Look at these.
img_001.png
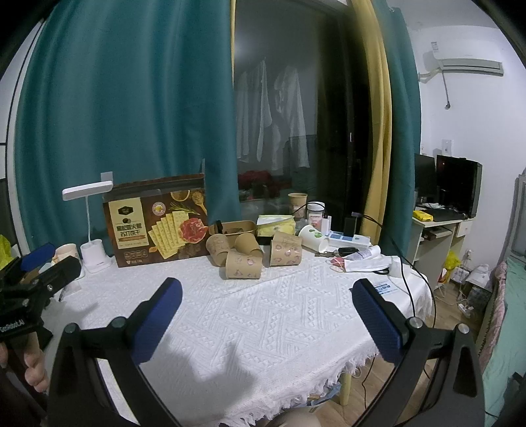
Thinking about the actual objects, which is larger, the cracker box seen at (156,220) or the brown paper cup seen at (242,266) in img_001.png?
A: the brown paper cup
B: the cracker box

B

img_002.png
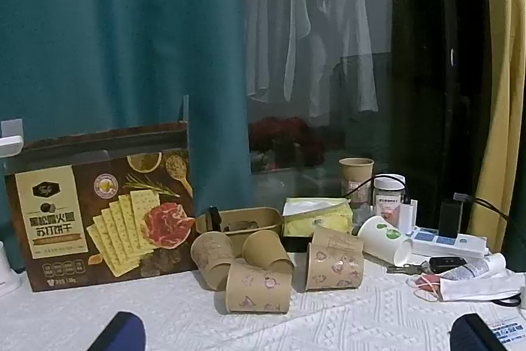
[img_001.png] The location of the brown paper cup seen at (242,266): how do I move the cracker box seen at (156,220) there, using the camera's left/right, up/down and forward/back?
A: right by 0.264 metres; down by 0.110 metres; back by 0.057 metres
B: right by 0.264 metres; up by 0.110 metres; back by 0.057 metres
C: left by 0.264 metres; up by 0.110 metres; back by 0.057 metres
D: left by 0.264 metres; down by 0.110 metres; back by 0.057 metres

A

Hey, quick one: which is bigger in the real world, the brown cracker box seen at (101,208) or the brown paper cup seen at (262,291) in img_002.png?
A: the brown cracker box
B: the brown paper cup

A

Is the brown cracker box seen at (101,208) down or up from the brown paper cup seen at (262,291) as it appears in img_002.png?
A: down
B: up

B

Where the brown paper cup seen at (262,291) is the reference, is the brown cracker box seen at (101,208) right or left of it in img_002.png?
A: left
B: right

A

